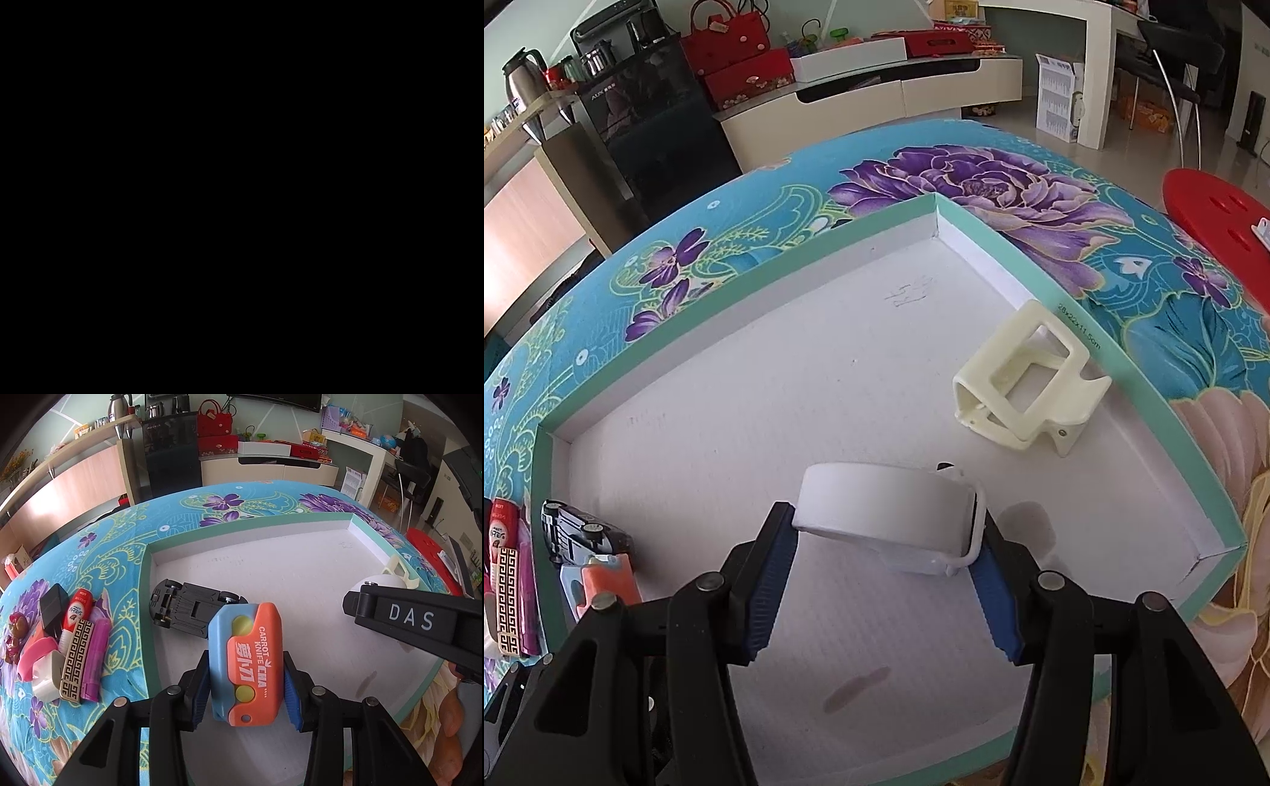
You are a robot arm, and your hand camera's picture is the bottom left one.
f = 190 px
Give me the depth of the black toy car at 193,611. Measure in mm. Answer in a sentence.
The distance between the camera and the black toy car at 193,611 comes out to 122 millimeters.
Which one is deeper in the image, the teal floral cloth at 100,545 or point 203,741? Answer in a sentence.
Seen from the camera, of point 203,741 and the teal floral cloth at 100,545 the further one is the teal floral cloth at 100,545.
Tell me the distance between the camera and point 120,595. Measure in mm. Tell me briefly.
Point 120,595 sits 164 millimeters from the camera.
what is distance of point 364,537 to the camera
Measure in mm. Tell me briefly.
From the lens, point 364,537 is about 220 millimeters away.
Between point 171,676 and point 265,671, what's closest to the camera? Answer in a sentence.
Of point 265,671 and point 171,676, the one nearer the lens is point 265,671.
